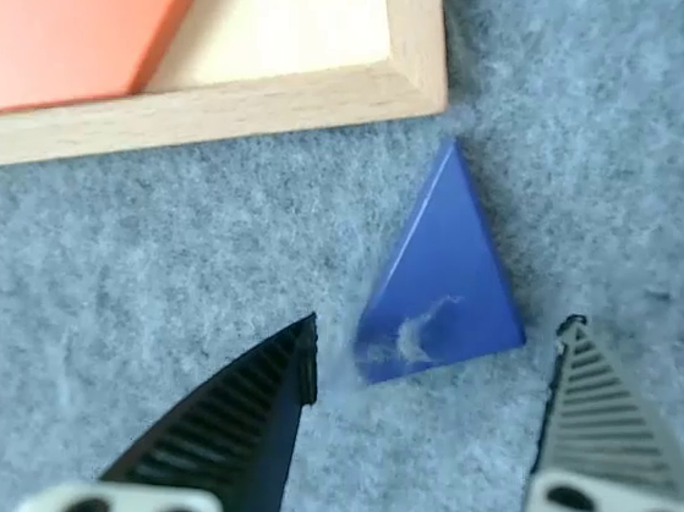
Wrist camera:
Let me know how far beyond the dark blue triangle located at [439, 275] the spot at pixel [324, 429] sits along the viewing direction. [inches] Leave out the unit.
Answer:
1.0
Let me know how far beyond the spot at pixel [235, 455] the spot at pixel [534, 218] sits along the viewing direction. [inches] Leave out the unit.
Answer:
1.2
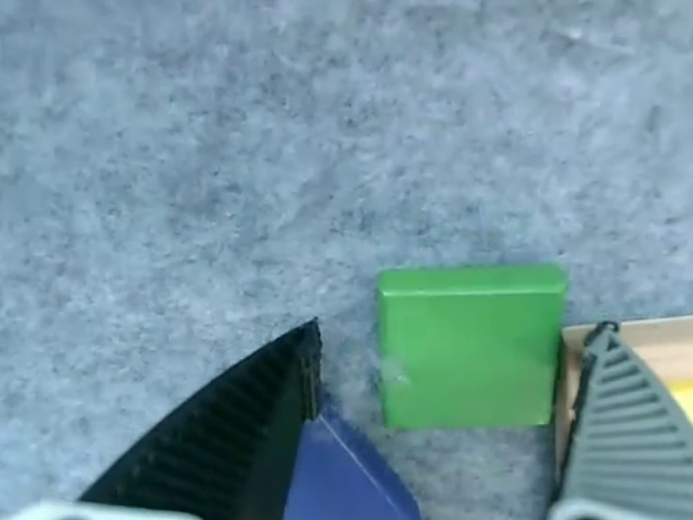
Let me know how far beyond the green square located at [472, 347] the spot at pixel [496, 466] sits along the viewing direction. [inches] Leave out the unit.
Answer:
1.1
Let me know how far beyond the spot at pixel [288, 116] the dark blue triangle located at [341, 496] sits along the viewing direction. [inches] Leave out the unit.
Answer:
1.2
